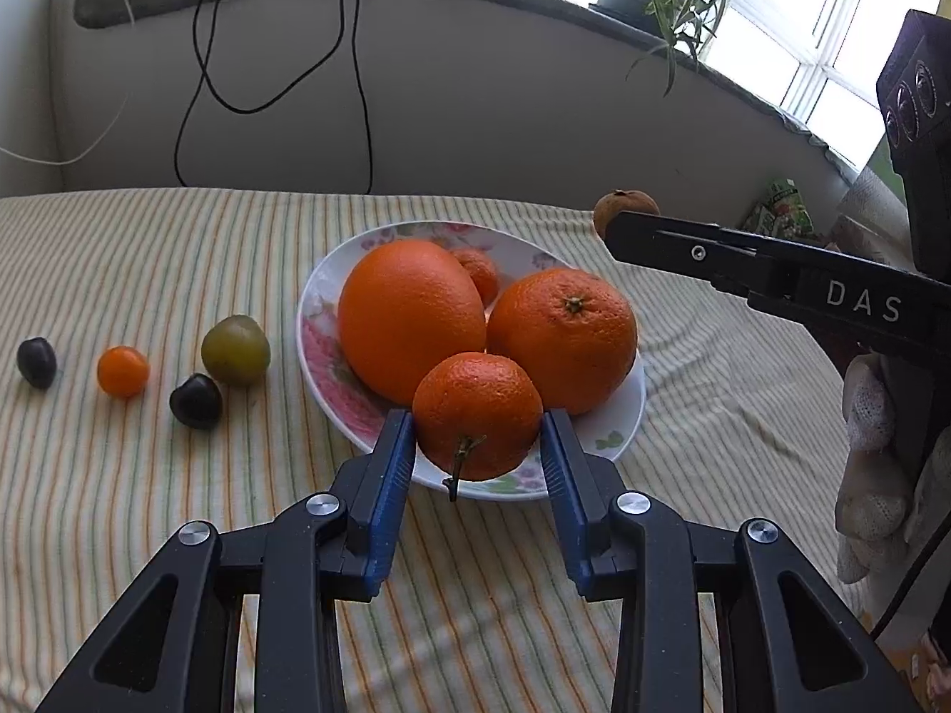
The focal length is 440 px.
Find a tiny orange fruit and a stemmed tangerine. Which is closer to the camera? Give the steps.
Tiny orange fruit: pixel (123, 371), depth ≈ 15.0 cm
Stemmed tangerine: pixel (478, 416), depth ≈ 10.9 cm
Comparison: 10.9 < 15.0
Closer: stemmed tangerine
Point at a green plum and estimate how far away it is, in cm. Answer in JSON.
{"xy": [235, 350], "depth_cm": 17.2}
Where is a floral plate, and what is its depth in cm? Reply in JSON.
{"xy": [327, 362], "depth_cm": 17.8}
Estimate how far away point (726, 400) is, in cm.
26.7
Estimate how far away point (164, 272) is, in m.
0.213
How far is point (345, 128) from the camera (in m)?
0.461
